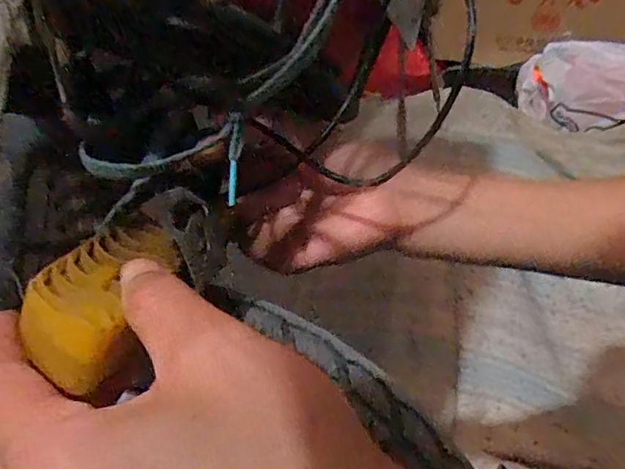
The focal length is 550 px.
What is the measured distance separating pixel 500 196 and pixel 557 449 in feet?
2.226

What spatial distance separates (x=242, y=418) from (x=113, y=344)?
0.181 feet

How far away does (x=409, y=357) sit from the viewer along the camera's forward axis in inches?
34.01

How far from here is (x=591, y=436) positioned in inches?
31.67

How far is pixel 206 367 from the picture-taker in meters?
0.133

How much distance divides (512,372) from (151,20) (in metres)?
0.800

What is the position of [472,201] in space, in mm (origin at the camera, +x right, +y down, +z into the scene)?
(86, -17, 300)

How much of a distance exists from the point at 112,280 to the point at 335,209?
0.140 meters

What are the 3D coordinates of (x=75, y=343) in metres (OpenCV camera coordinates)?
(-0.069, 0.032, 0.160)

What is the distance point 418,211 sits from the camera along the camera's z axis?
296mm

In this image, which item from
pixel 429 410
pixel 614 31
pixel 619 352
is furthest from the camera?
pixel 614 31

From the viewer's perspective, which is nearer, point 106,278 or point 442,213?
point 106,278

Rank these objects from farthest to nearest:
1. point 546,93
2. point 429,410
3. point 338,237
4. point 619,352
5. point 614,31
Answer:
point 614,31
point 546,93
point 429,410
point 619,352
point 338,237

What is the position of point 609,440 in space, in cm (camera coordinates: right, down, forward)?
(42.9, 29.8, 79.4)

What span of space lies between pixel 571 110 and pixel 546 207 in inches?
30.72

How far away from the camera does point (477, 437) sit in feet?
2.824

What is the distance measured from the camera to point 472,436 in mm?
861

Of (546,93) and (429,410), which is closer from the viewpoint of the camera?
(429,410)

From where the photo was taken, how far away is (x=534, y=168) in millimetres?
893

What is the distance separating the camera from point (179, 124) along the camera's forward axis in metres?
0.222

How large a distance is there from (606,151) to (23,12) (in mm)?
908

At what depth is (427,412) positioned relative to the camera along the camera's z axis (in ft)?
2.858

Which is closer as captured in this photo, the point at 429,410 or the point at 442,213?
the point at 442,213
